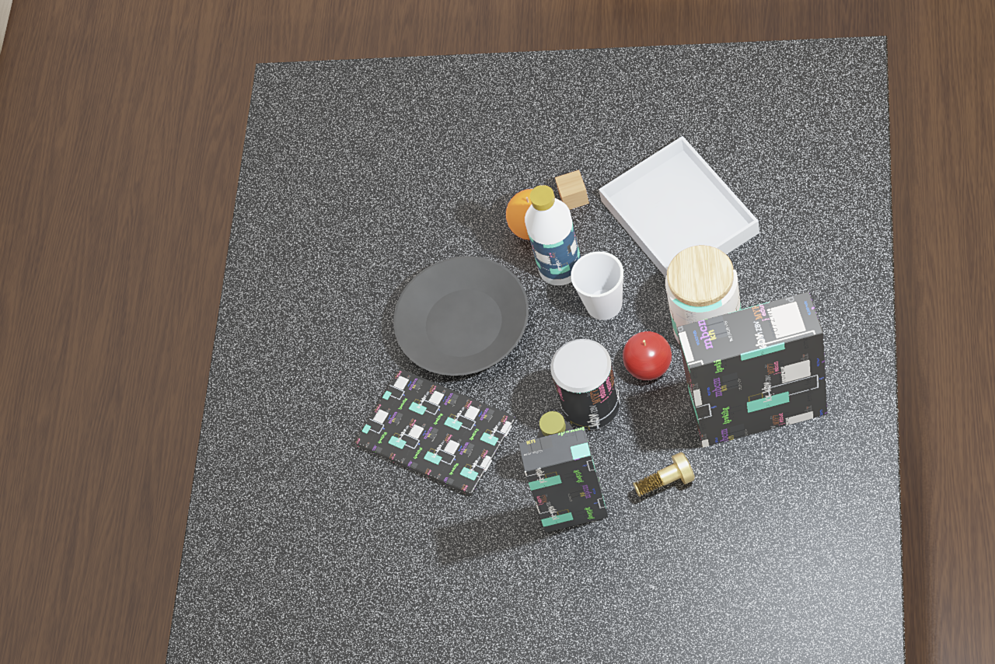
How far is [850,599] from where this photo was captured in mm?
2445

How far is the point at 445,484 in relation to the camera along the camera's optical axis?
8.531 feet

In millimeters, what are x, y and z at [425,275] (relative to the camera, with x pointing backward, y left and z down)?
(-2734, 94, -74)

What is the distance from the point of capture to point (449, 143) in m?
2.86

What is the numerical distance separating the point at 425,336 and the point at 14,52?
1499 millimetres

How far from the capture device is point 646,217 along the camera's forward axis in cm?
274.6

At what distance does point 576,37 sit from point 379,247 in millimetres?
1008

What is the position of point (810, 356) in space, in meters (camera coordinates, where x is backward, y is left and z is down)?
(-2.430, -0.365, 0.029)

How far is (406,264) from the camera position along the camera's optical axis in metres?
2.77

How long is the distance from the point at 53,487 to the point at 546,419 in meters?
1.19

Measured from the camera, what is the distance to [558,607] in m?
2.50

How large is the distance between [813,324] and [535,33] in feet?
4.67

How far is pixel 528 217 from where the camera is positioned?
2.62m

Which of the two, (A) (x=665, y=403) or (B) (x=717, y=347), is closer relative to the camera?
(B) (x=717, y=347)

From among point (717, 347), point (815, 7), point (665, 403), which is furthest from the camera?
point (815, 7)

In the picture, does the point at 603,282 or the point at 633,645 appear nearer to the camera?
the point at 633,645

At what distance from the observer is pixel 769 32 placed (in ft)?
11.83

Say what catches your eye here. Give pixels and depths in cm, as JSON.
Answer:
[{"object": "bolt", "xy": [666, 475], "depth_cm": 253.1}, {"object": "jar", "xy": [700, 285], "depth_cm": 252.3}]
